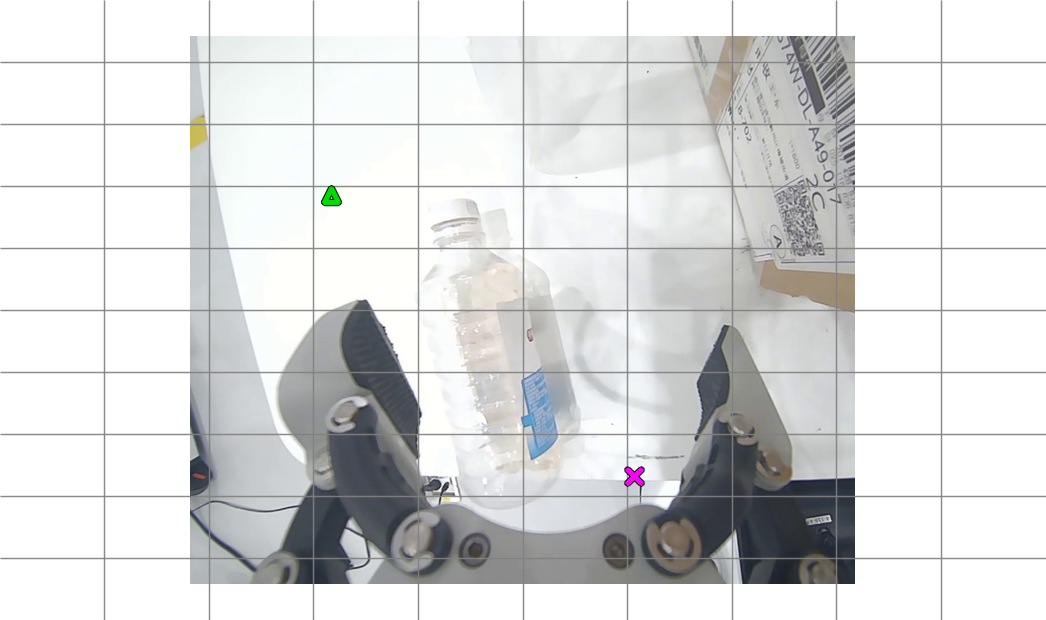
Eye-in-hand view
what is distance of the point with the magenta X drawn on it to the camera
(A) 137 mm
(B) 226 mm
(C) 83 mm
B
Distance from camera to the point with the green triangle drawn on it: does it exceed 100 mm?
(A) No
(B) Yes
B
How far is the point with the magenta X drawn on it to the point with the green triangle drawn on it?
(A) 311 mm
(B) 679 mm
A
